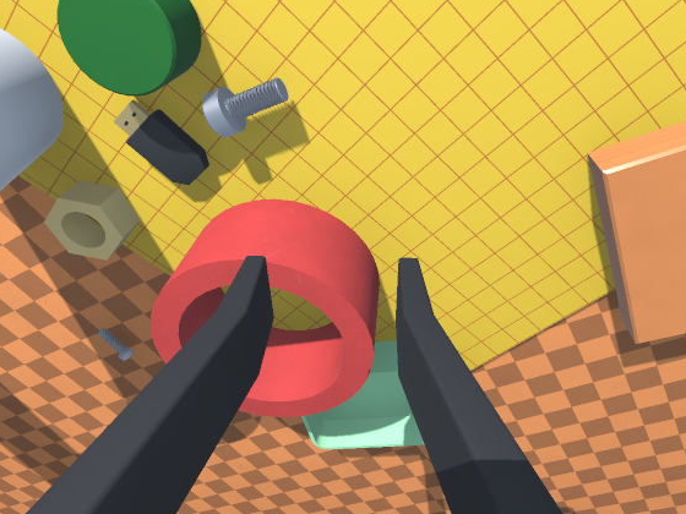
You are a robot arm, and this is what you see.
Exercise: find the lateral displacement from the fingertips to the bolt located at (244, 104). 41 millimetres to the left
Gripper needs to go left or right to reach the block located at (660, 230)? right
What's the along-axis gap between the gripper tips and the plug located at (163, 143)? 94 millimetres
